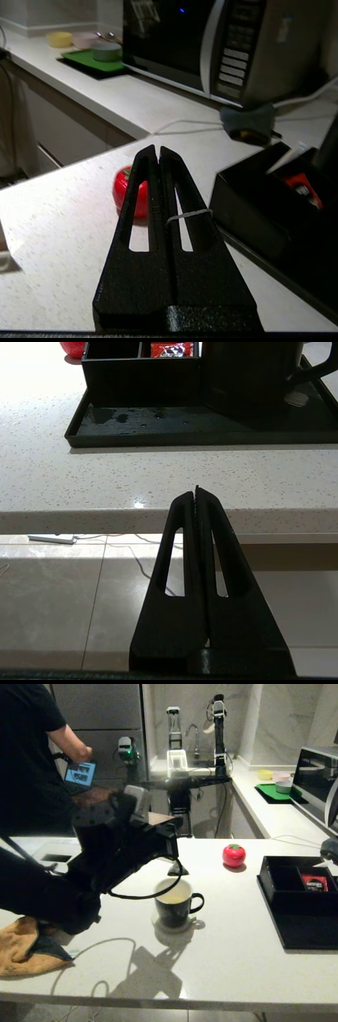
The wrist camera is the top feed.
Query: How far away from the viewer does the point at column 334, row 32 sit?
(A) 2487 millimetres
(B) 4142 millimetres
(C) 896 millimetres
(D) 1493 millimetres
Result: (C)
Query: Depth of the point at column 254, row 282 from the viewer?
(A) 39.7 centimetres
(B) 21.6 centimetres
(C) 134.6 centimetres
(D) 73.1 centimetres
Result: (A)
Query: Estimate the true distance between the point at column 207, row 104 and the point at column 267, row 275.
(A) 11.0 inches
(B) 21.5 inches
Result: (B)
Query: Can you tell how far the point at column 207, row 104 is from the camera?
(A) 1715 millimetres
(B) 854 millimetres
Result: (B)
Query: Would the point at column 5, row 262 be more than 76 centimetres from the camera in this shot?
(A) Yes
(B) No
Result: (B)
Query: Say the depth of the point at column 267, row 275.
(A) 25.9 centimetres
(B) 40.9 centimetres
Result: (B)
